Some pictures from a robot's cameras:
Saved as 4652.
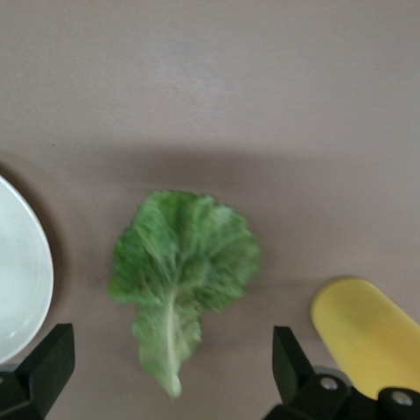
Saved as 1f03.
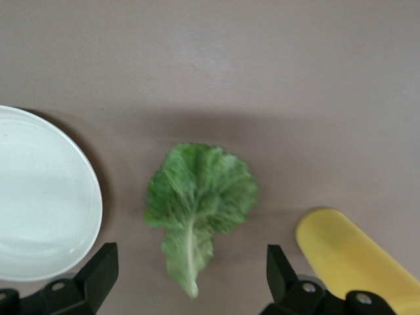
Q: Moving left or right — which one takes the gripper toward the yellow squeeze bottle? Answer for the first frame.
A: right
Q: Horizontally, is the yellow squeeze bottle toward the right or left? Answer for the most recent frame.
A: right
